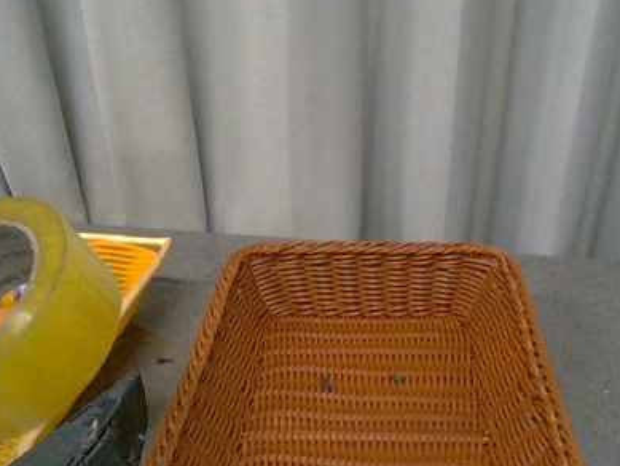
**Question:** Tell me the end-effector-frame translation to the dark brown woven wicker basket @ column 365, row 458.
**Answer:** right by 0.6 centimeters, down by 25.5 centimeters, forward by 21.2 centimeters

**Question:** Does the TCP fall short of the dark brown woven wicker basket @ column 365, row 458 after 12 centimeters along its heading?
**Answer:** yes

